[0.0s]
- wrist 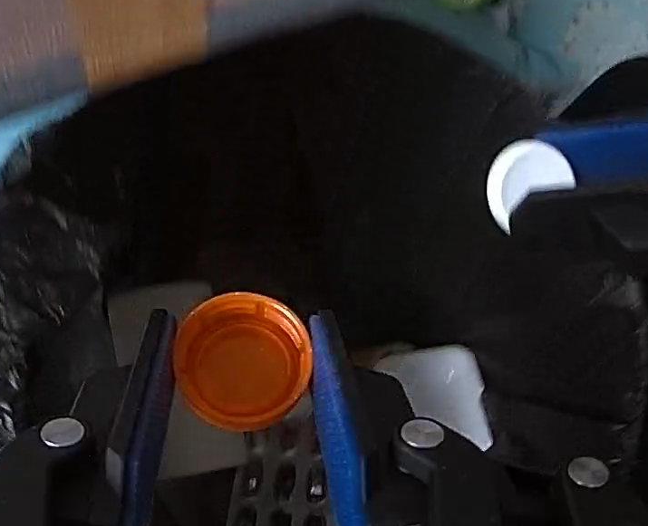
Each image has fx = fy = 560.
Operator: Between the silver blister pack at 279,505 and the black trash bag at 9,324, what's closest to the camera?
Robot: the black trash bag
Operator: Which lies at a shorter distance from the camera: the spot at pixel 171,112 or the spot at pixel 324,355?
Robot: the spot at pixel 324,355
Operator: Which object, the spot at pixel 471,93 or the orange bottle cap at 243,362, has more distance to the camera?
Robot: the spot at pixel 471,93
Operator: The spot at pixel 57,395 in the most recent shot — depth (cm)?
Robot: 12.9 cm
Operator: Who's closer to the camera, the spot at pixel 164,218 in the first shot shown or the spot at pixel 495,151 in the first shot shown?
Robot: the spot at pixel 495,151 in the first shot shown
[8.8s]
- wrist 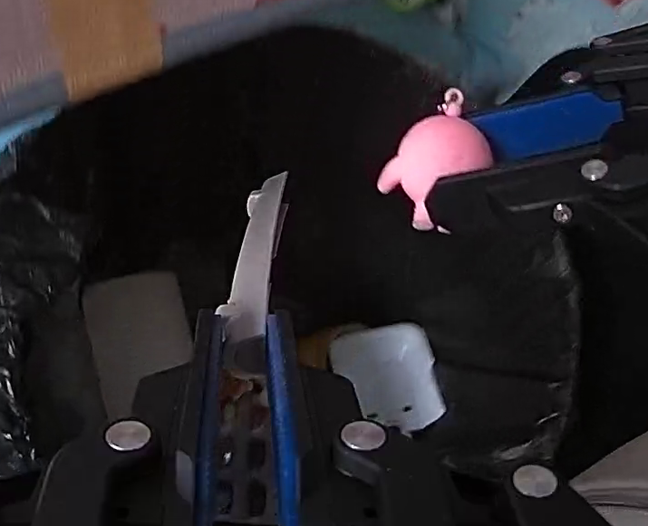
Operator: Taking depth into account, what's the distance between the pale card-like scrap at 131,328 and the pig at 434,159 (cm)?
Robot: 20.3 cm
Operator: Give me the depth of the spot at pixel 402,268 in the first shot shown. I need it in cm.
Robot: 28.5 cm
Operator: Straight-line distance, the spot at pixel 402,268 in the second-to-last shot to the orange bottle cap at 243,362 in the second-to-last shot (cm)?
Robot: 17.6 cm
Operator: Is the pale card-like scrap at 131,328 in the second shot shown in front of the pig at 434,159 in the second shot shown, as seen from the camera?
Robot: no
